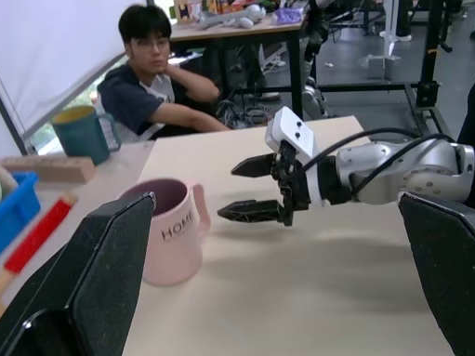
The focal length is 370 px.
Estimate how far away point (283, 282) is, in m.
0.389
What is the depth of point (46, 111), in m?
1.043
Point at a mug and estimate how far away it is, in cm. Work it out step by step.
Position in the image: (174, 250)
Opposite edges: (158, 179), (187, 279)
Apparent size = √((187 - 158)² + (279 - 179)²) = 104 px
True size ≈ 12.0 cm
Depth = focal length × true size / apparent size = 370 × 12.0 / 104 = 42.7 cm
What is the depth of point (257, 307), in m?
0.371
